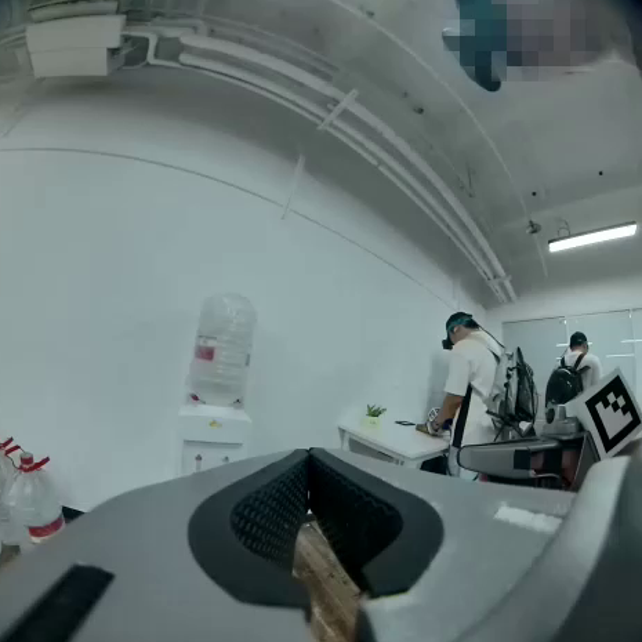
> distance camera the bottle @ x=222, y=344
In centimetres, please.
Estimated at 83.5cm.
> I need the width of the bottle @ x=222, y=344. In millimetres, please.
About 241mm, judging by the image.
